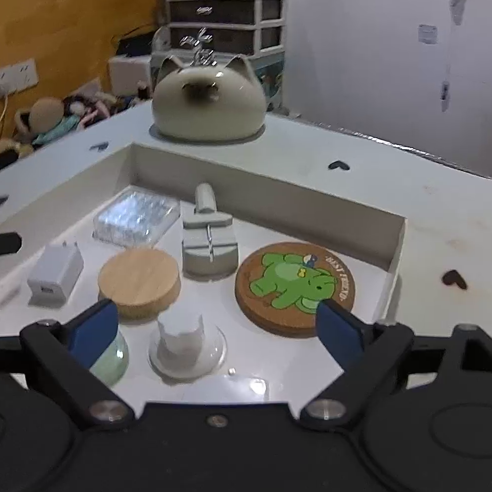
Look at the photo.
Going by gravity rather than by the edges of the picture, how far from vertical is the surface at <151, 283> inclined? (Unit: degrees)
90
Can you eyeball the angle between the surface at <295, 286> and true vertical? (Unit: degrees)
89
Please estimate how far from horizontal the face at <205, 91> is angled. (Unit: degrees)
64
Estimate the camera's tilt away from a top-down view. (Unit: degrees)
49
